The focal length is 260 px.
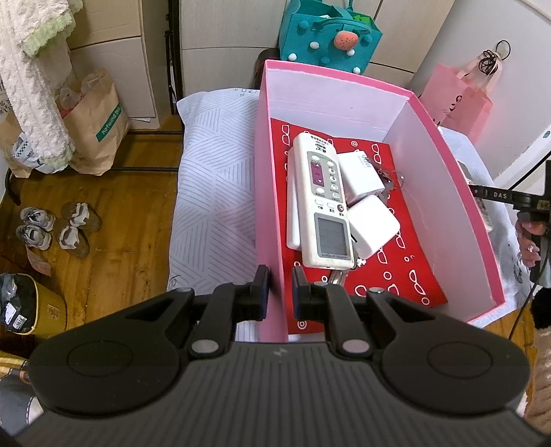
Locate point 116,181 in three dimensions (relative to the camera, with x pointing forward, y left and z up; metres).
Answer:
(1.009, 0.742, 0.143)

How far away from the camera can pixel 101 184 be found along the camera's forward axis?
0.988m

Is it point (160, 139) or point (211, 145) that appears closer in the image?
point (211, 145)

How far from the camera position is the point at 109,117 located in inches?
30.30

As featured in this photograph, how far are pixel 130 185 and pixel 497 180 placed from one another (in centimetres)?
144.9

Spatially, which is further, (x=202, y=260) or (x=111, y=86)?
(x=111, y=86)

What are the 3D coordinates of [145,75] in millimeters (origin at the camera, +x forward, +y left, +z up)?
(875, 567, 589)

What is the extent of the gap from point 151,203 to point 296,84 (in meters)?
0.908

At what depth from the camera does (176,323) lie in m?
0.071

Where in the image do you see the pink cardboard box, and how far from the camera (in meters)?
[272, 193], 0.162 meters

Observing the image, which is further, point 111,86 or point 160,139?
point 160,139

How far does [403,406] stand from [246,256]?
0.219m

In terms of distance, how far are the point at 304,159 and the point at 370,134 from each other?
165 mm

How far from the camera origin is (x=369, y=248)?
0.238m

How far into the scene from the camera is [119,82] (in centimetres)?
87.2

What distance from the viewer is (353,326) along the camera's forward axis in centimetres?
6.7

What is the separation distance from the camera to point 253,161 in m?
0.308

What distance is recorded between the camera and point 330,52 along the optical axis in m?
0.678
